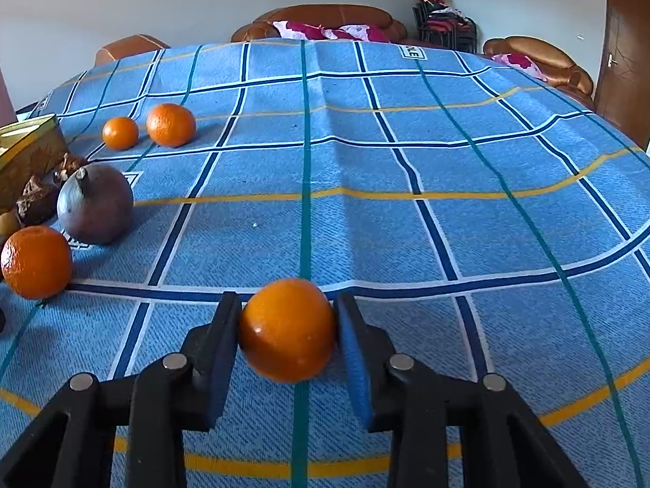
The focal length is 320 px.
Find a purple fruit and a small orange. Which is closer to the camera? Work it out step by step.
Purple fruit: at (95, 202), depth ~ 15.7 cm
Small orange: at (287, 324), depth ~ 9.7 cm
Comparison: 9.7 < 15.7
Closer: small orange
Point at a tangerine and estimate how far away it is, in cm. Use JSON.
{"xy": [170, 125], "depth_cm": 26.6}
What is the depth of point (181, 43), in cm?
225.8
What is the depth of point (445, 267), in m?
0.149
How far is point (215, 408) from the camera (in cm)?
7.0
